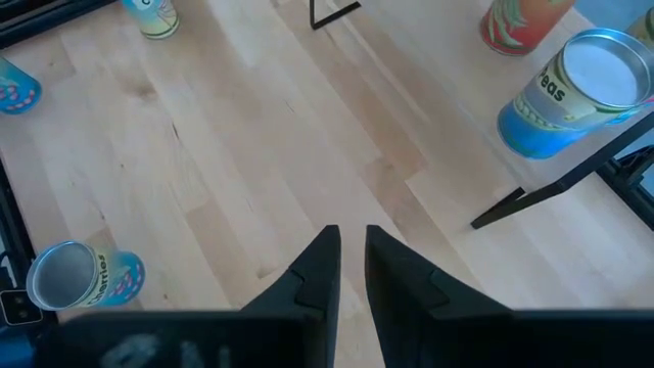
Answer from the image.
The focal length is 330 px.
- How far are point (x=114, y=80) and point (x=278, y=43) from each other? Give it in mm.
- 267 millimetres.
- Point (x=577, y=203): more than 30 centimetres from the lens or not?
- Yep.
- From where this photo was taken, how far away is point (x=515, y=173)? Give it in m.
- 0.319 metres.
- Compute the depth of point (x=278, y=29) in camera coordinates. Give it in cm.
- 55.2 centimetres.
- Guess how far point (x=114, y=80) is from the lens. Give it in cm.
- 52.1 centimetres.
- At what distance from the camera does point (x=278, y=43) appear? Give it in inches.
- 21.4 inches.
